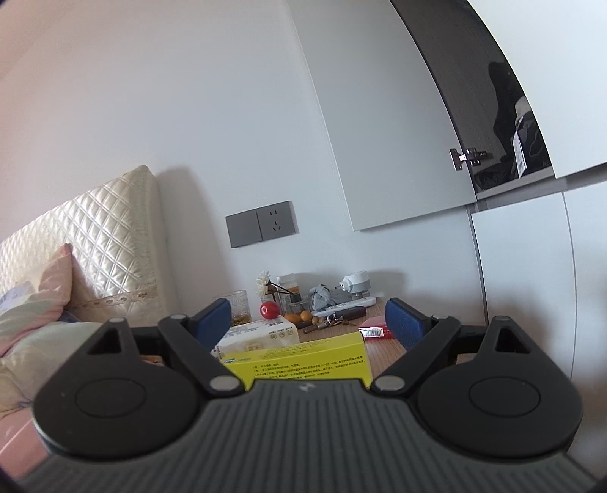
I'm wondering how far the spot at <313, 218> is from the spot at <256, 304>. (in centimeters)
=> 26.6 centimeters
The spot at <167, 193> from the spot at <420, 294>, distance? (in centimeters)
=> 76.0 centimeters
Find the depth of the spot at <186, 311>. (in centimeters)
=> 72.3 centimeters
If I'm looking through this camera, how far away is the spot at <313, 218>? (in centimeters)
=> 72.2 centimeters
